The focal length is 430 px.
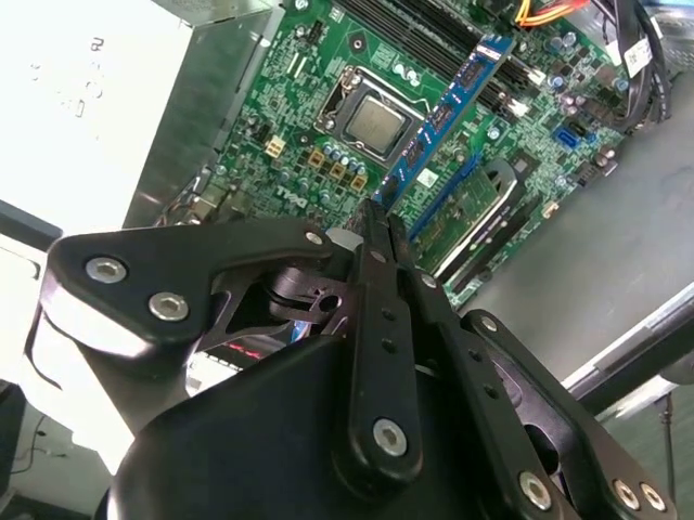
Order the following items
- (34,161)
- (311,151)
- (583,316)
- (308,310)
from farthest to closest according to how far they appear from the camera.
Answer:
1. (311,151)
2. (583,316)
3. (34,161)
4. (308,310)

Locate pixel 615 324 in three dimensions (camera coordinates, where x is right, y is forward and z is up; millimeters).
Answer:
(144, 227, -36)

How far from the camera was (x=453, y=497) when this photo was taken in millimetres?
68

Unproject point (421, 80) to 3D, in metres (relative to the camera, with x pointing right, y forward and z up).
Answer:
(0.052, 0.292, 0.120)

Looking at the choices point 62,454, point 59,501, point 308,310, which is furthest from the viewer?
point 59,501

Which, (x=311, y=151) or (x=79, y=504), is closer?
(x=311, y=151)

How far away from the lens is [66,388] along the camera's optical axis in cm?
7.6

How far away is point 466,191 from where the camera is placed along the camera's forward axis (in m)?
0.297

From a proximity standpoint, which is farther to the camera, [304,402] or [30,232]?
[30,232]

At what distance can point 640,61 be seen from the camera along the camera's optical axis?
21.5 cm

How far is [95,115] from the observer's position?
172 mm

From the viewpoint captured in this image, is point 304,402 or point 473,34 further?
point 473,34

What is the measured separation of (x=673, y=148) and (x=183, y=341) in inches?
12.35

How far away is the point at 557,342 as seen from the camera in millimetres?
274

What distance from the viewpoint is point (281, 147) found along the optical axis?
319 mm

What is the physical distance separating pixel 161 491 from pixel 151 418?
18 mm

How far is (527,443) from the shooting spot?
0.076m

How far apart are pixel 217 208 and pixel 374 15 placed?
0.172m

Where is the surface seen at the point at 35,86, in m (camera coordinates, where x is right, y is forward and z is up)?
(-0.122, 0.167, 0.067)

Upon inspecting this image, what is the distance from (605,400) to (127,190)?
257 mm

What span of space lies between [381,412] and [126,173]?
0.167 meters

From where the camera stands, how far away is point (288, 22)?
0.278 m

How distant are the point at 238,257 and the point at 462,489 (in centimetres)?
6.2
